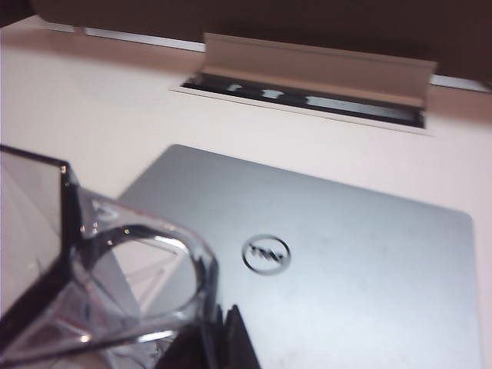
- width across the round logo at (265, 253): 4 cm
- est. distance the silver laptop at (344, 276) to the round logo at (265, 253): 6 cm
